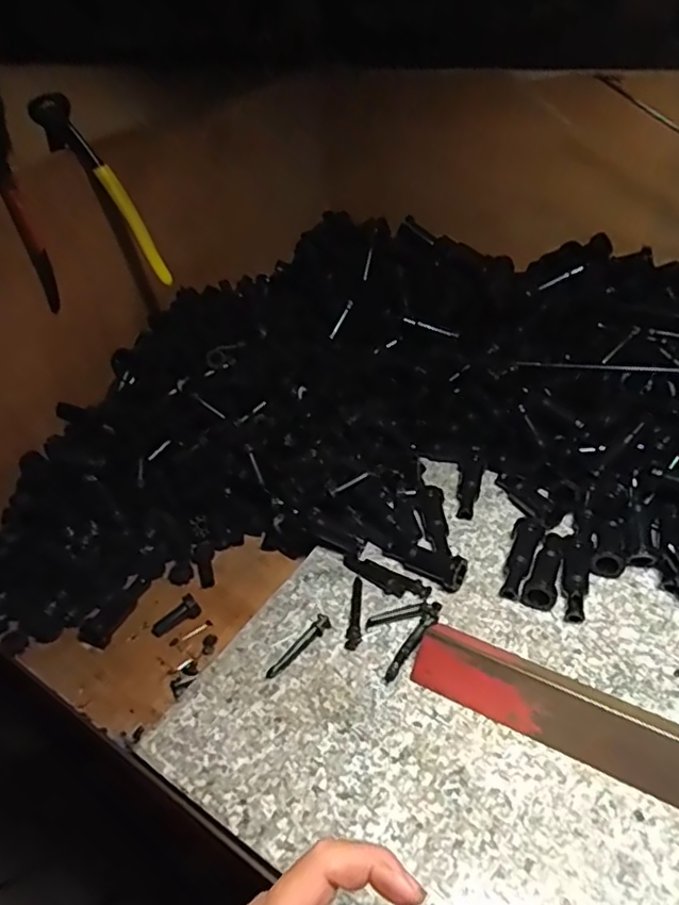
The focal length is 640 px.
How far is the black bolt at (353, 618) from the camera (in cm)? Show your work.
Edge pixels: (360, 579), (351, 651)
Real span across the view: about 5.3 cm
Span in pixels = sqrt((360 - 351)^2 + (651 - 579)^2) = 73 px
Depth = focal length * real span / span in pixels = 640 * 5.3 / 73 = 46.5 cm
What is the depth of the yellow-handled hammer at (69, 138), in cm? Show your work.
Edge pixels: (41, 94), (162, 284)
Real span across the view: about 18.5 cm
Span in pixels = sqrt((162 - 41)^2 + (284 - 94)^2) = 225 px
Depth = focal length * real span / span in pixels = 640 * 18.5 / 225 = 52.6 cm
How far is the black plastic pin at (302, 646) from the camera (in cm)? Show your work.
Edge pixels: (327, 616), (270, 679)
Real span across the view: about 6.0 cm
Span in pixels = sqrt((327 - 270)^2 + (679 - 616)^2) = 85 px
Depth = focal length * real span / span in pixels = 640 * 6.0 / 85 = 45.2 cm
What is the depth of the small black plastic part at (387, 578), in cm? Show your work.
Edge pixels: (343, 562), (428, 597)
Real span across the view: about 7.1 cm
Span in pixels = sqrt((428 - 343)^2 + (597 - 562)^2) = 92 px
Depth = focal length * real span / span in pixels = 640 * 7.1 / 92 = 49.4 cm
